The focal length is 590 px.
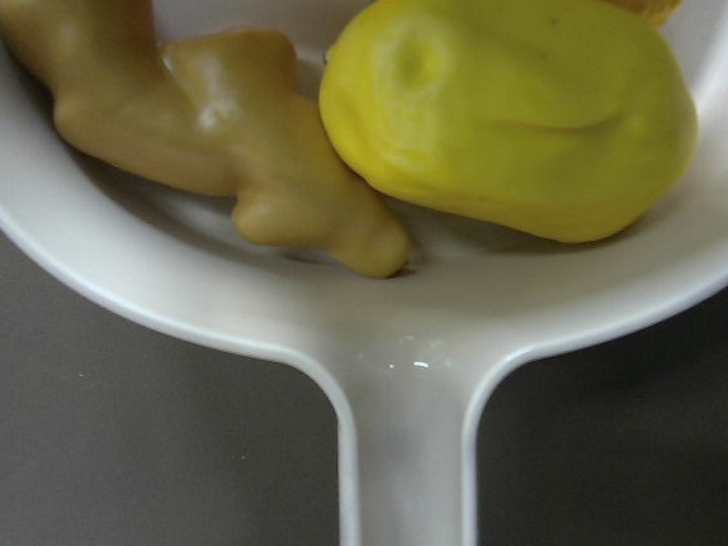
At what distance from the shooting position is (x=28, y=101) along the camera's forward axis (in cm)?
14.5

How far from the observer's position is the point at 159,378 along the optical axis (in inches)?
7.46

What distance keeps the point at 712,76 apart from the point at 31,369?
0.227 meters

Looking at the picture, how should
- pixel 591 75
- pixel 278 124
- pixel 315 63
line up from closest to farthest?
pixel 591 75 → pixel 278 124 → pixel 315 63

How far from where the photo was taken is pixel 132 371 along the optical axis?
0.189 metres

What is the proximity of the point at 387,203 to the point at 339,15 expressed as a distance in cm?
5.7

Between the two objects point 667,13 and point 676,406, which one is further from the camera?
point 676,406

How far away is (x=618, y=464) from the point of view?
0.640 feet

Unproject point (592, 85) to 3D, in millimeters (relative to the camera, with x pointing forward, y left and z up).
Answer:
(126, -49, 40)

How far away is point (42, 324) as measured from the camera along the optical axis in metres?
0.186

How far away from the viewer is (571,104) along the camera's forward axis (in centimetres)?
12.4

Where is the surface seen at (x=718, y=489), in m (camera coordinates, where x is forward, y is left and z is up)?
(0.197, -0.119, -0.073)

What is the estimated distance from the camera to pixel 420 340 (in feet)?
0.467

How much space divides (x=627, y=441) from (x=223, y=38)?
173mm

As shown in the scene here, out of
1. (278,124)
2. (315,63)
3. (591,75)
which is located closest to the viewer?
(591,75)

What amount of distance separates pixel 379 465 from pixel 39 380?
12.3cm

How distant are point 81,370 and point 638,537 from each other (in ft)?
0.632

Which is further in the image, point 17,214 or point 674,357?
point 674,357

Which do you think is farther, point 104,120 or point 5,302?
point 5,302

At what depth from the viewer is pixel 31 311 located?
18.6 centimetres

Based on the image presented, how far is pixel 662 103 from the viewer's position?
131 mm

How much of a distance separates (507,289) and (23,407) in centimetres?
15.8

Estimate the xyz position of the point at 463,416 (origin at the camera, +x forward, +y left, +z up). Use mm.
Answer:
(133, -22, -32)
